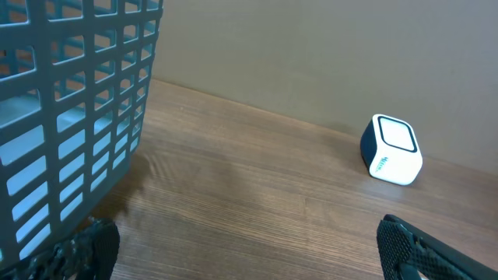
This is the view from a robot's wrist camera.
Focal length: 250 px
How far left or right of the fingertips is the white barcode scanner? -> 256 mm to the right
